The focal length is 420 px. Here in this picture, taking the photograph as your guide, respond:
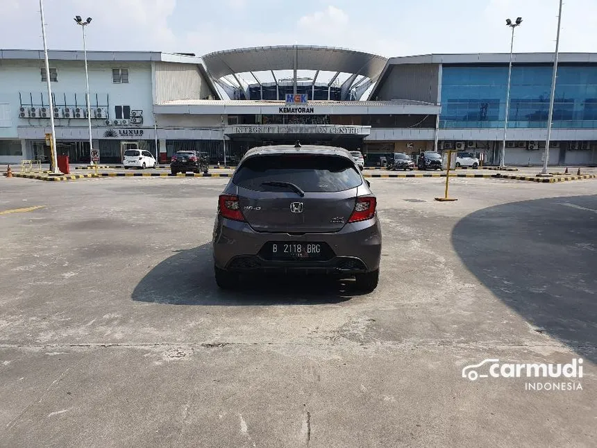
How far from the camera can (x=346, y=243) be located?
182 inches

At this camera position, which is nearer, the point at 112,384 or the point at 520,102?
the point at 112,384

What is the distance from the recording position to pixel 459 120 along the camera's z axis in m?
53.5

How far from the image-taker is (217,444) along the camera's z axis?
2.45 m

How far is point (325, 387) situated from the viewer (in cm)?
305

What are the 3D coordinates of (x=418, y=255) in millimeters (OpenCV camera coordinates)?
(2067, 536, 7246)

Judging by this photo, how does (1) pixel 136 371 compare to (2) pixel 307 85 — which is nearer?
(1) pixel 136 371

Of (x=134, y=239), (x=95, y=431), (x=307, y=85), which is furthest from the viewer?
(x=307, y=85)

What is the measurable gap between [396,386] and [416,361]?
1.50ft

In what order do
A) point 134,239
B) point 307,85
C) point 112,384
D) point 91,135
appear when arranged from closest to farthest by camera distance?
1. point 112,384
2. point 134,239
3. point 91,135
4. point 307,85

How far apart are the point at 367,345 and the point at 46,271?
15.9 ft

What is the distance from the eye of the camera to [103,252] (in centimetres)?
726

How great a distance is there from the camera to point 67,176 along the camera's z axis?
25203 millimetres

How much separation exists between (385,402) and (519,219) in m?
9.64

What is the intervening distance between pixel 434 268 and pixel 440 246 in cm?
168

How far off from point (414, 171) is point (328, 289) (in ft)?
110

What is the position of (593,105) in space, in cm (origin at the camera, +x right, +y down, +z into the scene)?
(3732, -1491, 5334)

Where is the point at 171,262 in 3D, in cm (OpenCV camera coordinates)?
(-197, 60, 657)

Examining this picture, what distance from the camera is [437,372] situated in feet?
10.7

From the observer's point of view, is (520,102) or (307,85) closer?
(520,102)

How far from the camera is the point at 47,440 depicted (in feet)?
8.13

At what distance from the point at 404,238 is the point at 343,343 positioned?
524 centimetres

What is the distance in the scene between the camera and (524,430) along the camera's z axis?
2596mm
